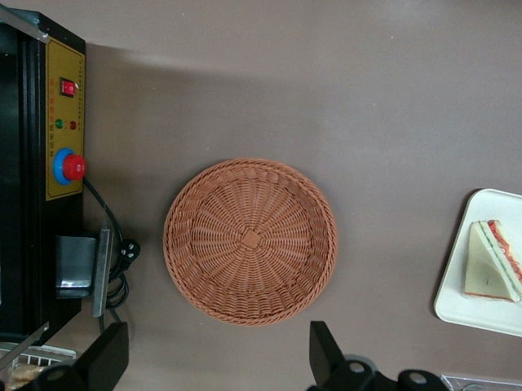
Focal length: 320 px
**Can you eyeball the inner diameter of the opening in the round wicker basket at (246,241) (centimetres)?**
27.1 cm

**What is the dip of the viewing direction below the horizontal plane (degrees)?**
82°

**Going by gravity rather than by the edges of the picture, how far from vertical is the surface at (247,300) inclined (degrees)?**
51°

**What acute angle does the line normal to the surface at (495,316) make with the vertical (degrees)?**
1°

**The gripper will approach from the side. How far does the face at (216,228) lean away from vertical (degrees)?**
88°

